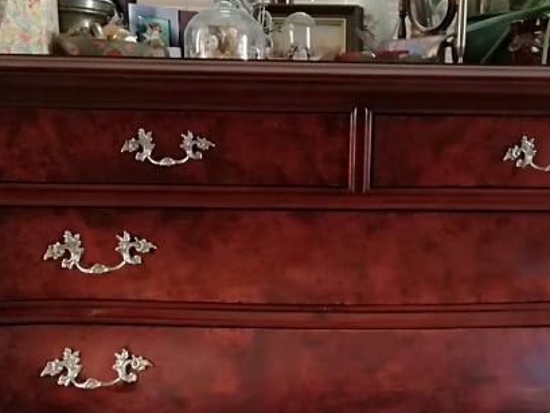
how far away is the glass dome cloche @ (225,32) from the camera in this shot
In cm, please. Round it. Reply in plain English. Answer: In this image, the depth of the glass dome cloche @ (225,32) is roughly 172 cm.
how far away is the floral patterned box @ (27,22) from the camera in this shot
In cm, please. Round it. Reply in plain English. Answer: In this image, the depth of the floral patterned box @ (27,22) is roughly 172 cm.
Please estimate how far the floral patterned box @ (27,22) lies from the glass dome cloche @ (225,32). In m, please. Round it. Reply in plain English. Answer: From the floral patterned box @ (27,22) to the glass dome cloche @ (225,32) it is 0.30 m.
